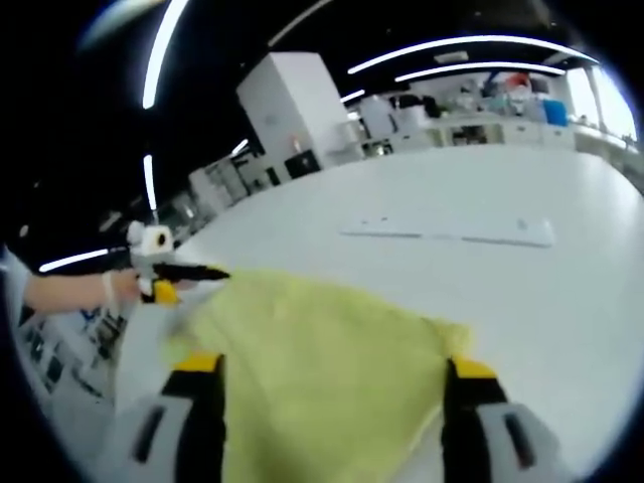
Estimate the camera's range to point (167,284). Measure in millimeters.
Approx. 215 mm
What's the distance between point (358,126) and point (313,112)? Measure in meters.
Approx. 0.692 m
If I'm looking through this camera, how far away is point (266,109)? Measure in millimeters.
Approx. 2300 mm
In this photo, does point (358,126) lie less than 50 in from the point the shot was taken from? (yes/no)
No
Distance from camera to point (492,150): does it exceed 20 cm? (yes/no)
Yes
